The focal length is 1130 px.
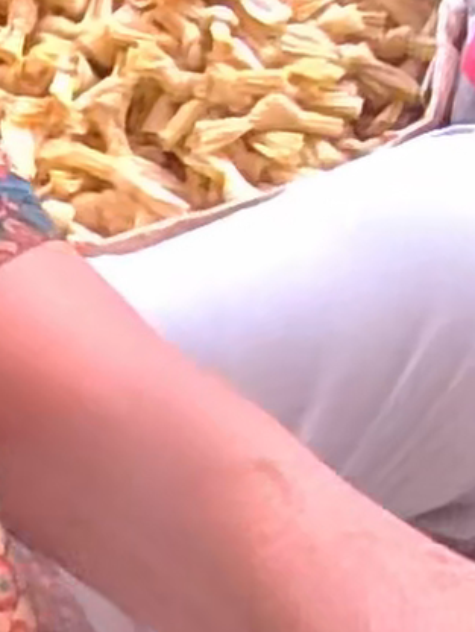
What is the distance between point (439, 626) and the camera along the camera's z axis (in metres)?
0.22

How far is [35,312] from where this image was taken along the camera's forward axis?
27.0cm

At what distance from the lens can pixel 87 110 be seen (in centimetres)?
62.1

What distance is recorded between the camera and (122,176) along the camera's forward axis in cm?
58.8

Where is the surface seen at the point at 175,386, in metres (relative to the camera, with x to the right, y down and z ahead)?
(-0.014, 0.015, 0.259)

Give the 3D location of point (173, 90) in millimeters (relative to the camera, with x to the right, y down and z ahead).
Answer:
(-35, -125, 622)

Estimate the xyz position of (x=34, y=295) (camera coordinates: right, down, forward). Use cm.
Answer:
(-4.9, -0.5, 27.4)

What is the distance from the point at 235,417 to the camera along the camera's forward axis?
256mm

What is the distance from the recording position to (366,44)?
25.15 inches

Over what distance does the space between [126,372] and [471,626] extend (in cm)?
9.0

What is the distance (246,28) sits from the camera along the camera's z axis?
62.0 cm

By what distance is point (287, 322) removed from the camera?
1.321 ft

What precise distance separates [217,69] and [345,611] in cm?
42.2

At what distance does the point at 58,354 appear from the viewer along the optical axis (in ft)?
0.86

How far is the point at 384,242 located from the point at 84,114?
278 millimetres

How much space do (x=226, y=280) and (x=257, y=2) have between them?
10.61 inches
